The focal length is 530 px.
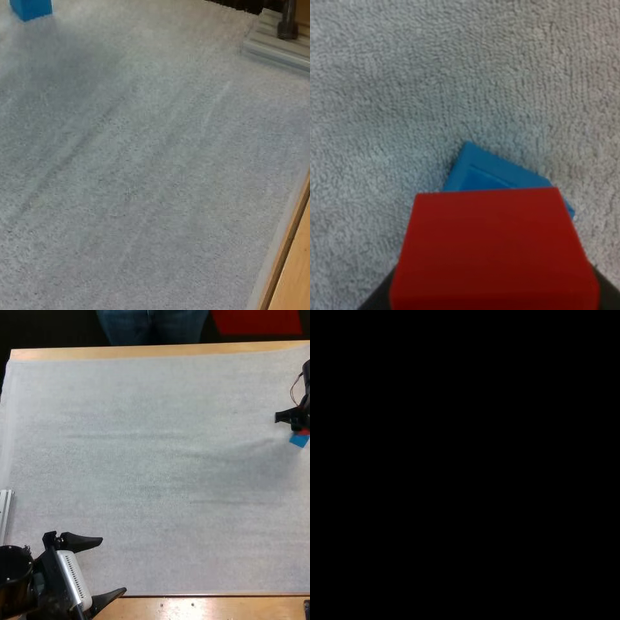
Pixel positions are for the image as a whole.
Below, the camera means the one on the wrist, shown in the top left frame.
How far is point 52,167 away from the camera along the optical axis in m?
0.489

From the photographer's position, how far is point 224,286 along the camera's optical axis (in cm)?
41.8

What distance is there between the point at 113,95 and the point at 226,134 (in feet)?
0.443

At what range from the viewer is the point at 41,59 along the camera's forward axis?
610mm

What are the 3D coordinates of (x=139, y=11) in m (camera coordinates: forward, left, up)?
(0.698, 0.019, 0.185)

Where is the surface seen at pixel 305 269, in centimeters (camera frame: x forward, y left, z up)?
(43.4, -12.1, -9.2)

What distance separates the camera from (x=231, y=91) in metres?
0.581

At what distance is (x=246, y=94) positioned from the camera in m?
0.577

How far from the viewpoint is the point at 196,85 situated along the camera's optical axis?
58.6 centimetres

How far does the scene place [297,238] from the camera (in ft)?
1.490

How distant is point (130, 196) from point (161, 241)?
0.055 metres

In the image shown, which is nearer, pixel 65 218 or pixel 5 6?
pixel 65 218

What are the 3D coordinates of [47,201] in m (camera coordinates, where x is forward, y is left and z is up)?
(0.458, 0.092, -0.040)

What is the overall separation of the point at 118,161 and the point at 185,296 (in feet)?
0.508

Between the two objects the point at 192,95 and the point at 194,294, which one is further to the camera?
the point at 192,95

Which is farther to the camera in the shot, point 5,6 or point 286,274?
point 5,6

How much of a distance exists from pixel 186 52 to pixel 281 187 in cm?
22.1

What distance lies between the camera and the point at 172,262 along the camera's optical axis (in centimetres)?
43.1

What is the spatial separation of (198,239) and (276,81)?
0.765 ft

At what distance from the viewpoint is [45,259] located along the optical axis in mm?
415
